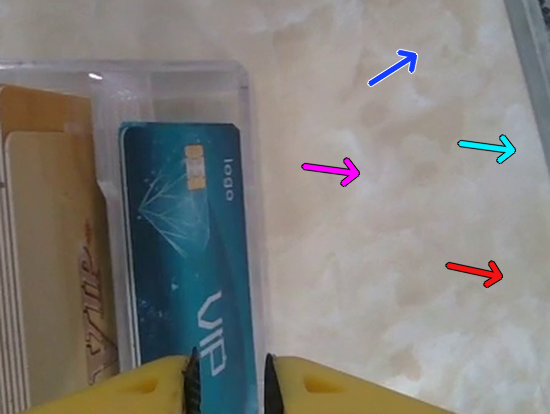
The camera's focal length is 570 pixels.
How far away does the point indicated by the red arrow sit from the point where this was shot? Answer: 213 mm
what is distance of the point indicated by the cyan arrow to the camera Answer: 211 mm
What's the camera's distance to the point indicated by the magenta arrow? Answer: 188 mm
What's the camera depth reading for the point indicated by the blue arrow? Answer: 193 mm
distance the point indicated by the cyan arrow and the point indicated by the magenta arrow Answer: 64 mm
